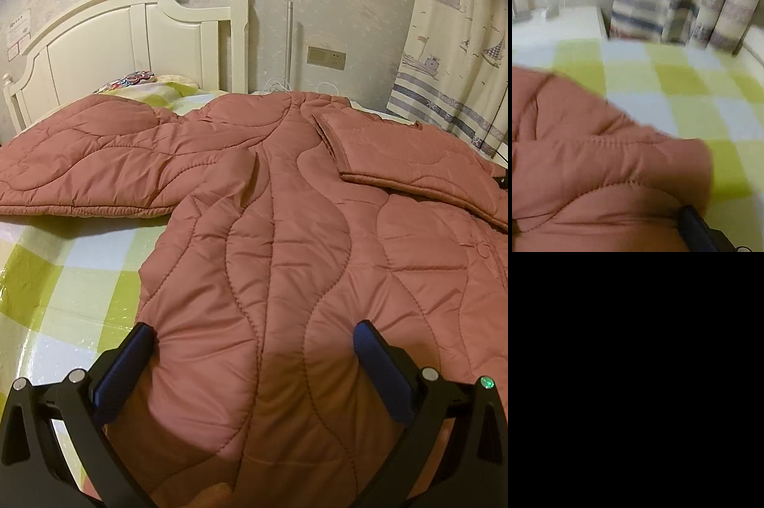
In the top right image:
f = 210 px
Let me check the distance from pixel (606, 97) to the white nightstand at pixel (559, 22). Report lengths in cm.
About 64.5 centimeters
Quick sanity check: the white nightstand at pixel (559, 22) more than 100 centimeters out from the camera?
No
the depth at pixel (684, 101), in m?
About 0.212 meters
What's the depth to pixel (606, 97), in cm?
About 19.7 centimeters
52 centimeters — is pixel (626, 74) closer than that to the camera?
Yes
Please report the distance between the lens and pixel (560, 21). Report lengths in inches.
About 26.4 inches
